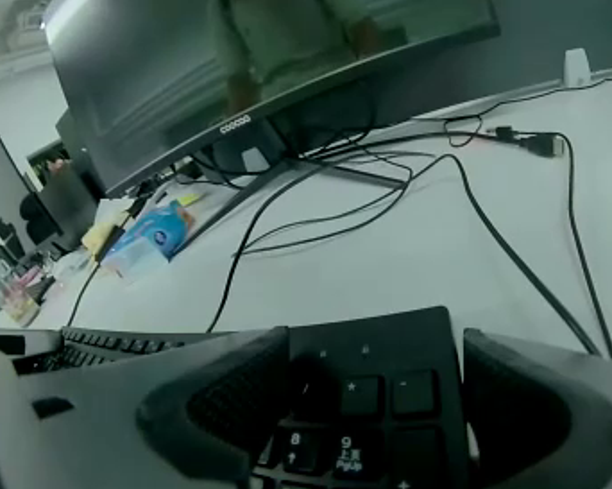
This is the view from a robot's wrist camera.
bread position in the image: Not in this picture.
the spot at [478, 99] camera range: 11.4 in.
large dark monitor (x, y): [272, 24]
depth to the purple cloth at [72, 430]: No purple cloth in this image.
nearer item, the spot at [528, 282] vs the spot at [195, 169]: The spot at [528, 282].
